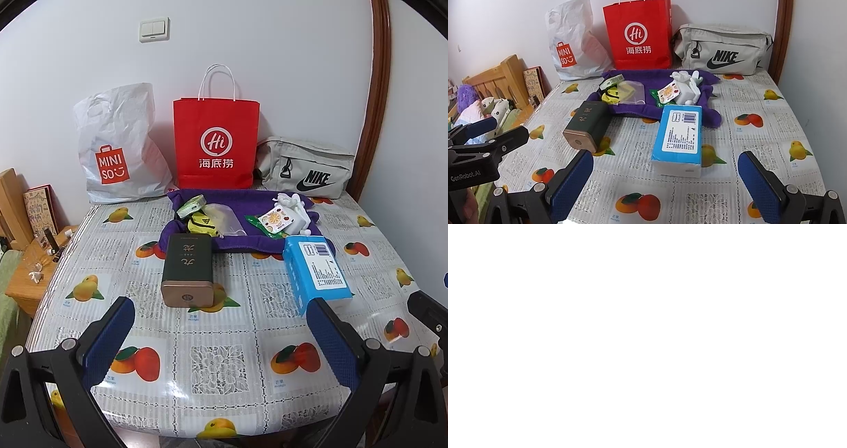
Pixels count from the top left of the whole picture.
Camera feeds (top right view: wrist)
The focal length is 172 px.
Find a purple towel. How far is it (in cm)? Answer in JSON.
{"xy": [713, 117], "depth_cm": 41.4}
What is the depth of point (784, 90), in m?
0.67
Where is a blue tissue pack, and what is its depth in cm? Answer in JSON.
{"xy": [679, 138], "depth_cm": 32.1}
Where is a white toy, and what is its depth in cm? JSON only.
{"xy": [689, 87], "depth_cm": 48.3}
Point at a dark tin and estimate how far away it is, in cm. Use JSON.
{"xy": [586, 126], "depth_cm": 35.6}
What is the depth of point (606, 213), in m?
0.26
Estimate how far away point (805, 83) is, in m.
0.50
